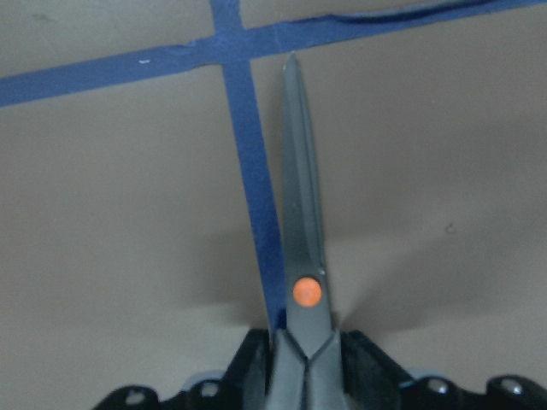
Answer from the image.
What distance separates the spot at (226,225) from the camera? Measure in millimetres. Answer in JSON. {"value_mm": 146}
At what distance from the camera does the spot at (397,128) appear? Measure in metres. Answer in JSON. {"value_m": 0.139}
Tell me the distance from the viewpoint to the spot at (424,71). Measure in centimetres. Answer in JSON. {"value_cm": 13.6}
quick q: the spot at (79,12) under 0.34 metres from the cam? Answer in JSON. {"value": true}
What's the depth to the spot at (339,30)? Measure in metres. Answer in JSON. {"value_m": 0.135}
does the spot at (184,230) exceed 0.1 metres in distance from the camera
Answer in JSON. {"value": true}
